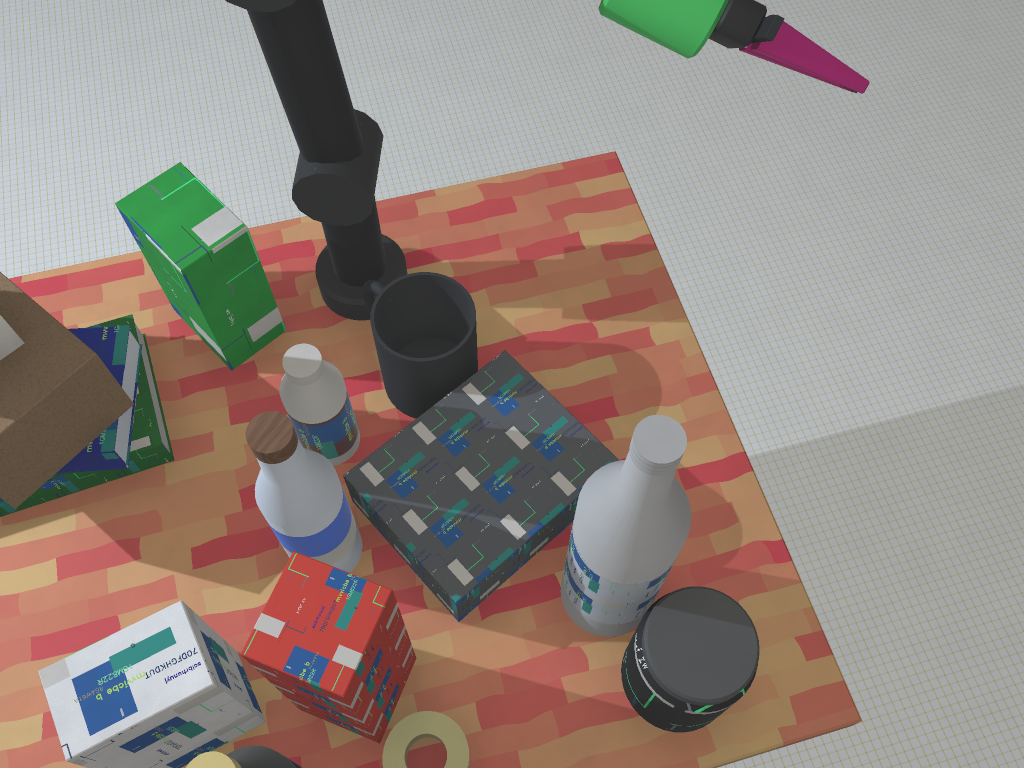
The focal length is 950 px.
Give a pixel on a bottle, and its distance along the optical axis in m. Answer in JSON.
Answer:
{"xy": [318, 404], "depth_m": 0.751}

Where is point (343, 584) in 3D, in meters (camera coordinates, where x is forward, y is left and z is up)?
(0.593, 0.105, -0.125)

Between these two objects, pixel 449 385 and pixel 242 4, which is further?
pixel 449 385

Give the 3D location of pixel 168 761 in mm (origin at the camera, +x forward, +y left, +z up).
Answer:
(694, 251, -276)

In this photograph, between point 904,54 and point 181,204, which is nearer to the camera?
point 181,204

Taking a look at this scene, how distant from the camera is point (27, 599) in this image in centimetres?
78.4

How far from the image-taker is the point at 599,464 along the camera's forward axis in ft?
2.566

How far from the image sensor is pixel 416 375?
79.2 centimetres

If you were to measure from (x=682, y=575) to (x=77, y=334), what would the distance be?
56.0 cm

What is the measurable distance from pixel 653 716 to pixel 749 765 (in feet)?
2.506

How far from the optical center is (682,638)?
65.8 cm

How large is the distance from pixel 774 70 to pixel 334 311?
146.8 centimetres

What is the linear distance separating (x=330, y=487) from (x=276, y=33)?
311 mm

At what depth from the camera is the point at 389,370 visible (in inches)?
31.77

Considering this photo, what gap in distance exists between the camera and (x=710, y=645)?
0.656m

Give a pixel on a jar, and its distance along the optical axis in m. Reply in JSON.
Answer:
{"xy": [690, 659], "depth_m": 0.652}

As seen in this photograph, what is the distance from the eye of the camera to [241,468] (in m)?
0.841

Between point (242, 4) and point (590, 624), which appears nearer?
point (242, 4)

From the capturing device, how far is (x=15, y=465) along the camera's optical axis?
71.8 centimetres
